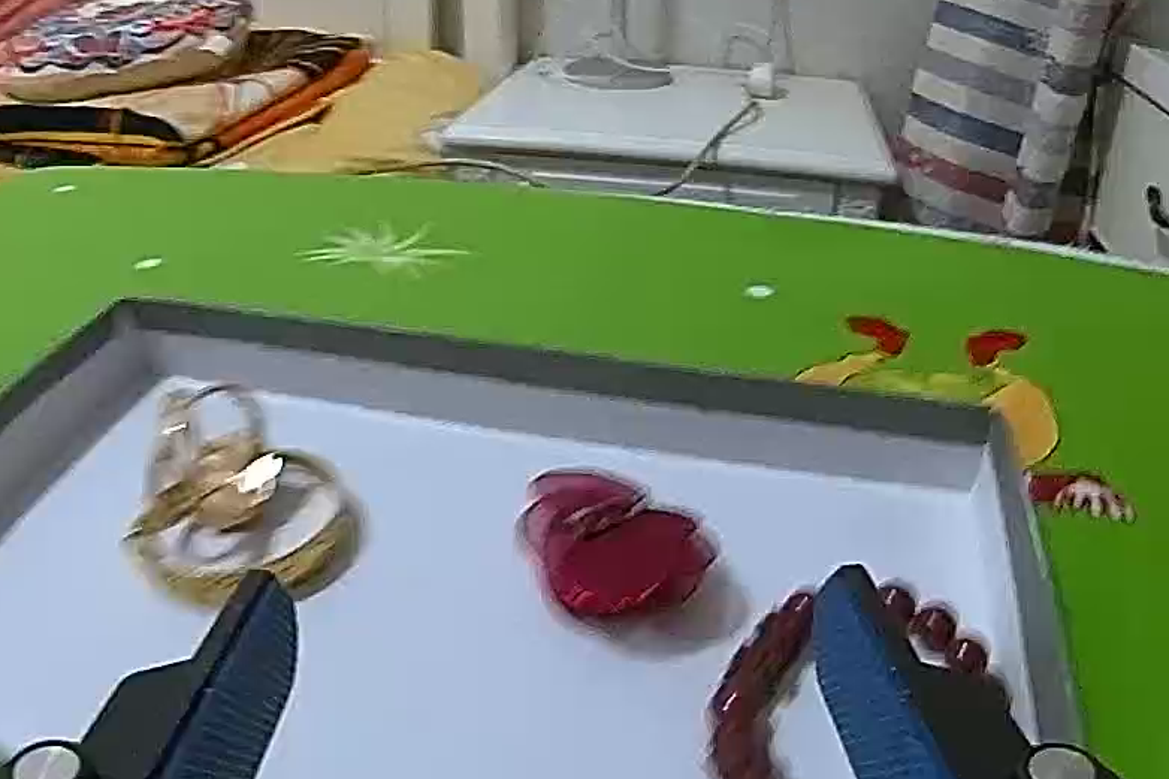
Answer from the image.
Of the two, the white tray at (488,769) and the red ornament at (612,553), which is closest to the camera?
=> white tray
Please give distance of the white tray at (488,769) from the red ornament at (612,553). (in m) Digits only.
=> 0.058
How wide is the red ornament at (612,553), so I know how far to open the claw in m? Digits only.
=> 0.045
